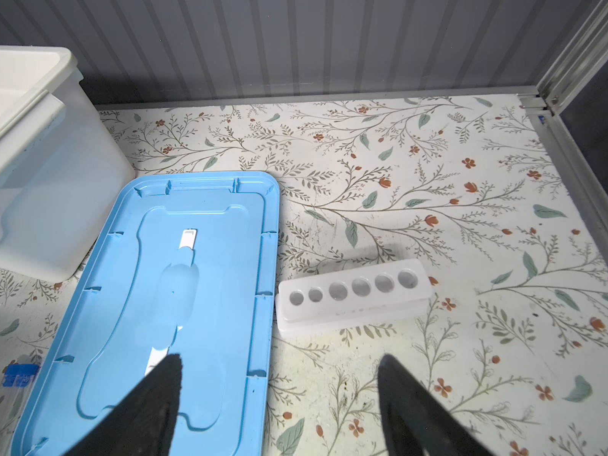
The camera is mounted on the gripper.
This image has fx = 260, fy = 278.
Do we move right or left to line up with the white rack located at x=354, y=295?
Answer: Right
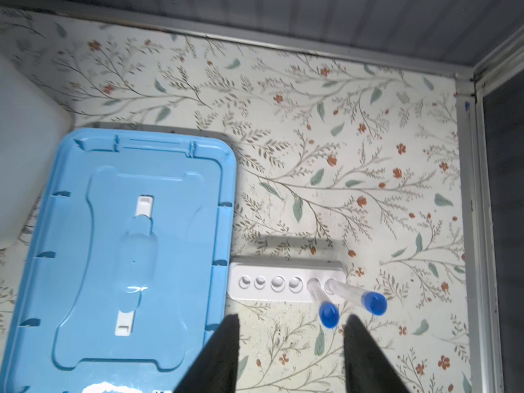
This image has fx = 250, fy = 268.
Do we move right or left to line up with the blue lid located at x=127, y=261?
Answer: Left
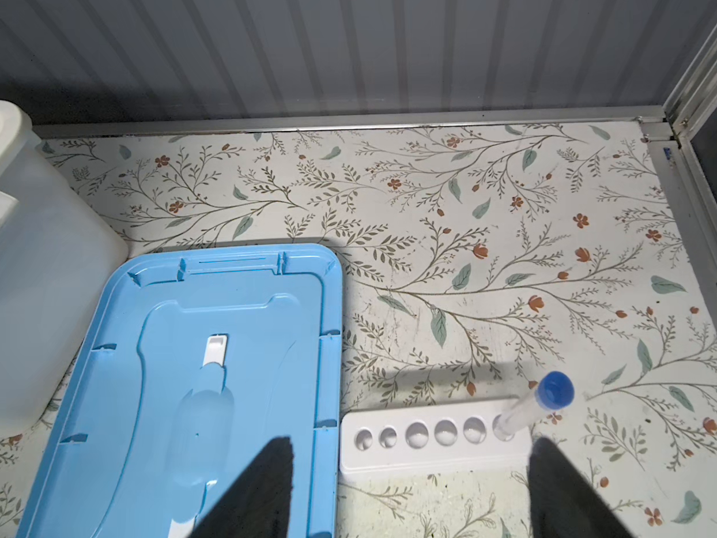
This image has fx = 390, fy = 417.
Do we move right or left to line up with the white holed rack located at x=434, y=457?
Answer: Right
